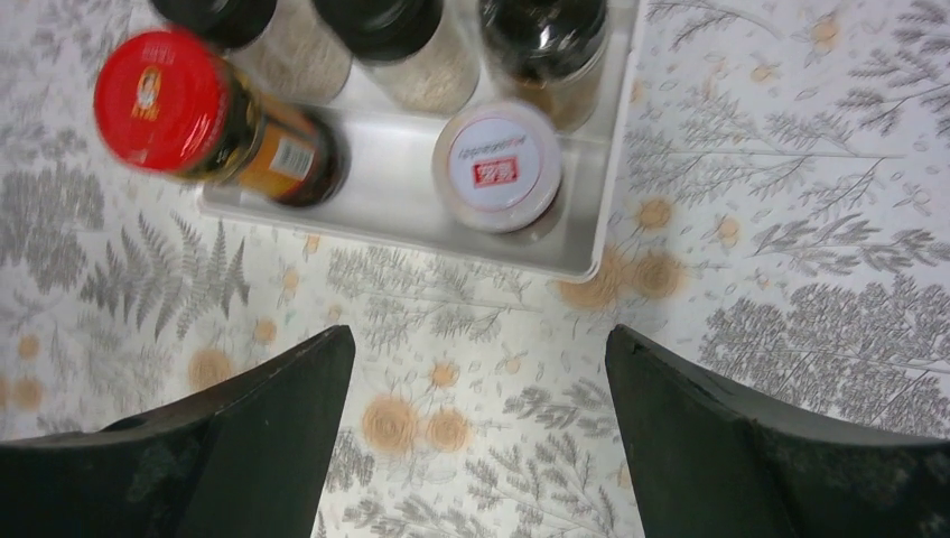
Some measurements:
Question: How far ahead of the fingertips, along the approach axis, is the tray at pixel column 387, row 210 (centimeters)? Leave out the unit.
Answer: 16.9

Question: How far ahead of the fingertips, along the approach axis, is the white-lidded jar at pixel column 496, row 156 (centimeters)? Leave out the unit.
Answer: 10.4

Question: How far ahead of the fingertips, along the approach axis, is the small black-lidded jar at pixel column 542, row 34 (centimeters)? Leave out the unit.
Answer: 13.0

Question: To get my fingers lined up with the small black-lidded jar at pixel column 542, row 34, which way and how far do I move sideways (centimeters)? Leave out the unit. Positive means right.
Answer: 2.8

Question: Gripper aimed at the white-lidded jar at pixel column 496, row 156, within 3 cm? True or false?
Answer: true

Question: How much lateral travel brings the tool tip in line with the tray at pixel column 387, row 210 (centimeters)? Leave out the unit. Count right as positive.
Answer: -6.4

